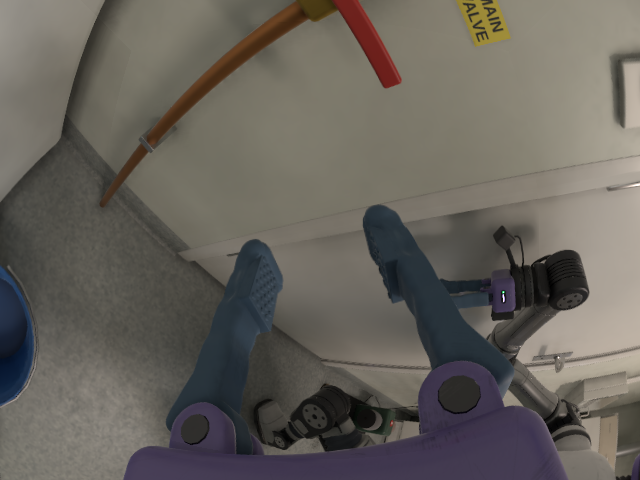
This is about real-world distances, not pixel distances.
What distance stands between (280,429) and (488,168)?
1.03m

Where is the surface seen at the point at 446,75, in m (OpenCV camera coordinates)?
(0.130, -0.170, 0.233)

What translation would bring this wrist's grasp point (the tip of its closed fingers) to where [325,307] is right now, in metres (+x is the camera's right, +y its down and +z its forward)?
(0.015, 0.186, 0.638)

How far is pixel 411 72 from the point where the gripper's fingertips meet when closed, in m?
0.23

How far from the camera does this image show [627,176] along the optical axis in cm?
20.2

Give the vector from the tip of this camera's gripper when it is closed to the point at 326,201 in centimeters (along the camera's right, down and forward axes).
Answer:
(1.0, -6.5, 29.6)

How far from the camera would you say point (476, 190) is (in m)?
0.33

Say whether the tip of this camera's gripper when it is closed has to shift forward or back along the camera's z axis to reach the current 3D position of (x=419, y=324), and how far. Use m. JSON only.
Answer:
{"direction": "back", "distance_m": 0.058}

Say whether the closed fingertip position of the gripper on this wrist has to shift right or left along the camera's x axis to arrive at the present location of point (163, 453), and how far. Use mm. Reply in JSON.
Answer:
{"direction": "left", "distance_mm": 33}

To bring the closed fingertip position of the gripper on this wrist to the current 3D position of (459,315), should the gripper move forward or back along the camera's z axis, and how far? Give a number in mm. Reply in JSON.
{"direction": "back", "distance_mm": 68}

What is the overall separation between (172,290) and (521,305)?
33.24 inches

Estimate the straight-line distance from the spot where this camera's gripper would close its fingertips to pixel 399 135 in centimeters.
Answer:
23.5

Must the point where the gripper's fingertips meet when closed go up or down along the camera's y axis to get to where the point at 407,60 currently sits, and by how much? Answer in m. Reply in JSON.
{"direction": "up", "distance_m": 0.188}

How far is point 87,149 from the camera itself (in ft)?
1.68

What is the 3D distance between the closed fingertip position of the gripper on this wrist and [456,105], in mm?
242

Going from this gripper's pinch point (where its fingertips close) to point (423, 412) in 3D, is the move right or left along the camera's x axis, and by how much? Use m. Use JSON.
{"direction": "right", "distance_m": 0.021}

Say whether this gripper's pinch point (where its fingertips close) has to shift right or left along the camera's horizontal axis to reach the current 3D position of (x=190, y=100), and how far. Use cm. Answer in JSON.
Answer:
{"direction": "left", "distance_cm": 15.3}

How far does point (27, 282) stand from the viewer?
396 mm

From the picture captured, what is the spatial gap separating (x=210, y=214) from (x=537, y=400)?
87.4 cm

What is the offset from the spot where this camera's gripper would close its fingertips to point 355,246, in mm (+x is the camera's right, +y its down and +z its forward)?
(67, 7, 386)
